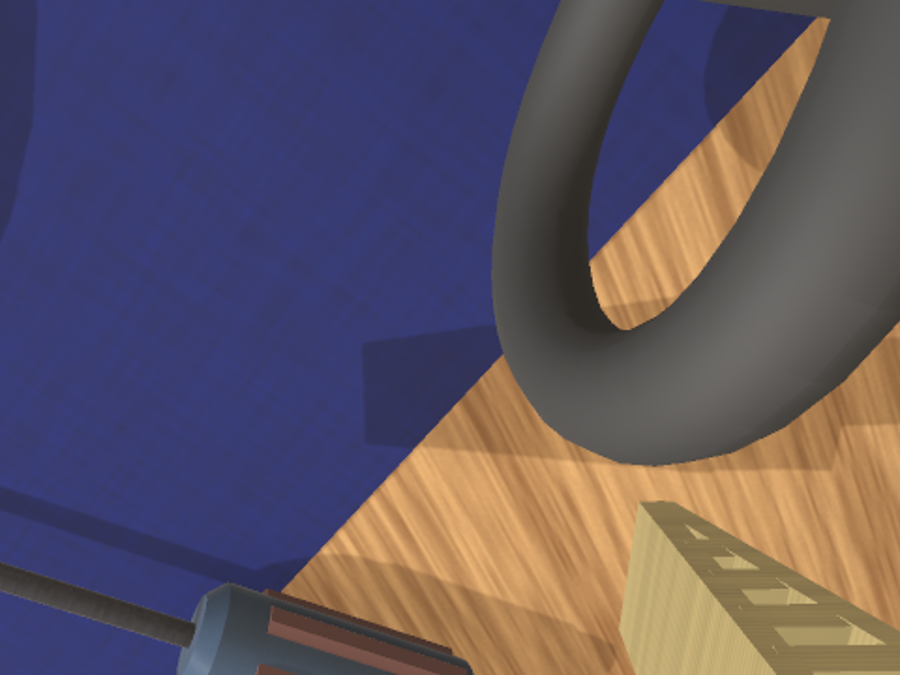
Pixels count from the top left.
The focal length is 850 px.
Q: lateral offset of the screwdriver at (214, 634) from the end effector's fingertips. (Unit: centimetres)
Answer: Left 0.8 centimeters.
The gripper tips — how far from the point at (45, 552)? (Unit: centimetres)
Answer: 6.5 centimeters.
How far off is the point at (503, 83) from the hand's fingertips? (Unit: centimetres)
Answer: 7.2 centimeters.
